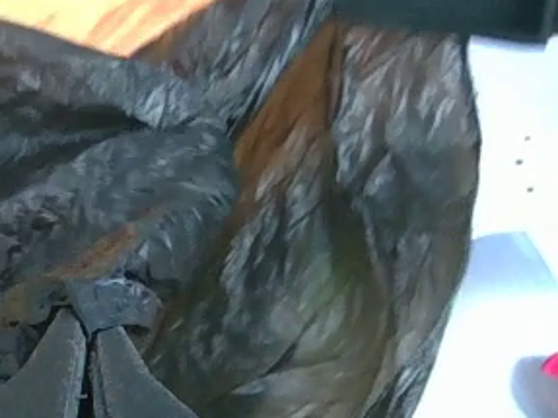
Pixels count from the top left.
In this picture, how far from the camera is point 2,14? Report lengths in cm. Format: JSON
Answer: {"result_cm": 53.6}
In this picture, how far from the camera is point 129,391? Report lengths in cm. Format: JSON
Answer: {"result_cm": 9.7}
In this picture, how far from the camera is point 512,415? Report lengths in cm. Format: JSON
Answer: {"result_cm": 78.4}
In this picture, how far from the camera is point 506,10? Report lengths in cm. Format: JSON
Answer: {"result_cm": 34.8}
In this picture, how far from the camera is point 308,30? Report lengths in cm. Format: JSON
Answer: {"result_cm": 35.4}
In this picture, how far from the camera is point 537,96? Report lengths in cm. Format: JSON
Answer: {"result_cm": 86.6}
